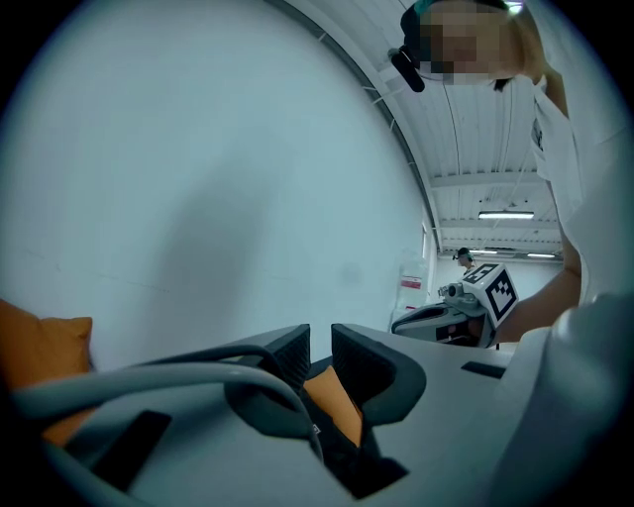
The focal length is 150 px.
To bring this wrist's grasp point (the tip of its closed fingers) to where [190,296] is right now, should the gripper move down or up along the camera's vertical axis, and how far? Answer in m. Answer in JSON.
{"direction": "down", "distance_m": 0.054}

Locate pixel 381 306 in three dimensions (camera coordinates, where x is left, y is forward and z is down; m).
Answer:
(-0.495, 1.065, 0.416)

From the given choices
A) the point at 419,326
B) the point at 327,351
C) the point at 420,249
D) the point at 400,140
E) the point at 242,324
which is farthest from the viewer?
the point at 420,249

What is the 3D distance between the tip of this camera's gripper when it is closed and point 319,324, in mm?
555

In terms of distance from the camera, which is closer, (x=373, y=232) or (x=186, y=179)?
(x=186, y=179)

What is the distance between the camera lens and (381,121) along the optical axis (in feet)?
3.623

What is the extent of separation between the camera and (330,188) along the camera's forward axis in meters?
0.625

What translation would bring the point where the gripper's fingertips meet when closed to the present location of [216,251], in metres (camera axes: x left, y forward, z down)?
(0.265, 0.229, -0.058)

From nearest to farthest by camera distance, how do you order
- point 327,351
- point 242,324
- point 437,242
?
point 242,324 < point 327,351 < point 437,242

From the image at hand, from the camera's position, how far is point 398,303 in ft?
4.149

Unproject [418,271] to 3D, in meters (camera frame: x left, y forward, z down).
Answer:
(-0.899, 1.182, 0.171)

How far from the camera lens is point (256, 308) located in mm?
415

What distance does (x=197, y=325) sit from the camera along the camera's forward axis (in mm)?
300

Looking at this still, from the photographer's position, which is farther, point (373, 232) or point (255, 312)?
point (373, 232)

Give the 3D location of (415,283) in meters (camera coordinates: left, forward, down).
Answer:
(-0.852, 1.155, 0.271)

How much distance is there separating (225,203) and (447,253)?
6973mm

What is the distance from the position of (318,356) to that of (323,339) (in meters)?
0.092

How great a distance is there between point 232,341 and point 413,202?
7.445 feet

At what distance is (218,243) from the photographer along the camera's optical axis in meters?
0.341

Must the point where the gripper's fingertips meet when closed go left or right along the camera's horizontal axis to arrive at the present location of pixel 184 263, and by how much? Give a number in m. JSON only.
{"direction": "left", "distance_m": 0.322}

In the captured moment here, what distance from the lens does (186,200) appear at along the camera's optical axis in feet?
0.914

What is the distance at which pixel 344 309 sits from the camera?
71.8 centimetres

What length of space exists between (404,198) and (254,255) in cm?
164.3

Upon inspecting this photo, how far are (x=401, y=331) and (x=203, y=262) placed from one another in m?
0.432

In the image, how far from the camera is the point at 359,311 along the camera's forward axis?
821 mm

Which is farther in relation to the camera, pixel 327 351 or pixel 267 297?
pixel 327 351

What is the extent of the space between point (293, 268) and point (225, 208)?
11.17 inches
